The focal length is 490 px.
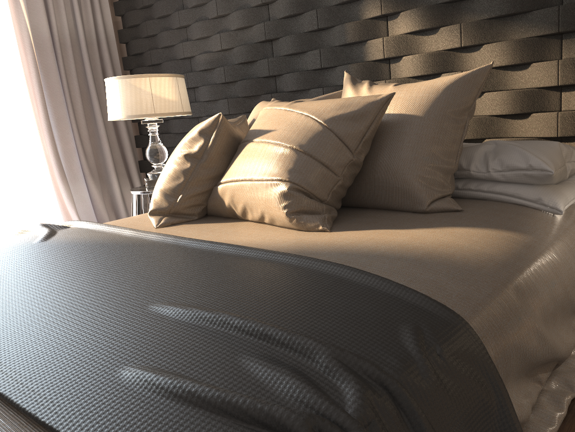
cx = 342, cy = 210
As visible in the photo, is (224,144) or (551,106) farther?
(551,106)

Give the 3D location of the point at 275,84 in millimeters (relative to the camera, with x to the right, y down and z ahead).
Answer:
(-393, -752, 2929)

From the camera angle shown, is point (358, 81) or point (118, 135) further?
point (118, 135)

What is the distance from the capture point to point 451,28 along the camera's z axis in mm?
2163

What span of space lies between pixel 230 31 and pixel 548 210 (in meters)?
2.26

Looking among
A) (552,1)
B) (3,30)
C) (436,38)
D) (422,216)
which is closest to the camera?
(422,216)

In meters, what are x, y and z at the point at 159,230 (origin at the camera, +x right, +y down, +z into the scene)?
(-0.62, 0.07, 1.67)

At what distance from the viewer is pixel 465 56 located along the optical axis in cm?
219

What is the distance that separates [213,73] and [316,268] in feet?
8.28

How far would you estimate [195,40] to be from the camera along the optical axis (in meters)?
3.27

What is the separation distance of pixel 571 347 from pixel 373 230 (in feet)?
1.97

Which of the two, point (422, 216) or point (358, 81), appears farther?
point (358, 81)

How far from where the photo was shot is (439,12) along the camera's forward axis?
7.18 ft

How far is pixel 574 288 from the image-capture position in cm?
135

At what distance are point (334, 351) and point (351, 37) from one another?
6.72ft

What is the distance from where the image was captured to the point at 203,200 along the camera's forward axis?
1.79 meters

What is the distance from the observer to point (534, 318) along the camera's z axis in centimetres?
111

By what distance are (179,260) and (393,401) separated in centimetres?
72

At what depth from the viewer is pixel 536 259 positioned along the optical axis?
127 centimetres

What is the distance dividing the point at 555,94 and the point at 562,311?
1042 mm

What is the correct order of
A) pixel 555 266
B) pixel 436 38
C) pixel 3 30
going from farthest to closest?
pixel 3 30 → pixel 436 38 → pixel 555 266

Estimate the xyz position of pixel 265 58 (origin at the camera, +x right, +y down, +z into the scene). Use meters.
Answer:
(-0.45, -0.90, 2.92)

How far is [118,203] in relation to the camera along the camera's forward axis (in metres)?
3.74
